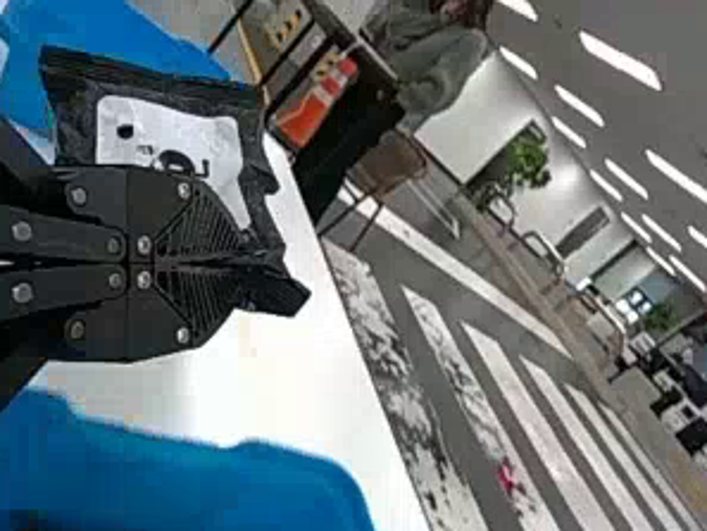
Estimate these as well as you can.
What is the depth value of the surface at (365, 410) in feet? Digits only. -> 1.7
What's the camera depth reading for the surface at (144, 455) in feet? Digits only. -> 0.8
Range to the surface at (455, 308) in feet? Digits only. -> 13.2
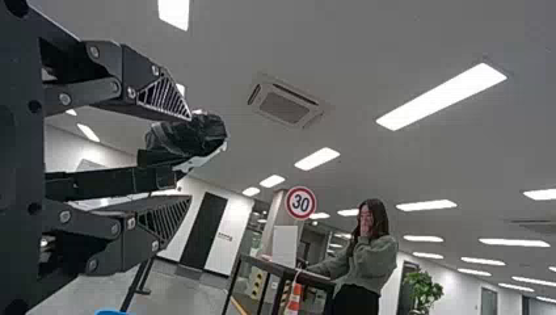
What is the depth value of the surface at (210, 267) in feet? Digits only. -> 22.9
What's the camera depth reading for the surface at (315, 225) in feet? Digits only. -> 26.3
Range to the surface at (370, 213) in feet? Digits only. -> 7.1
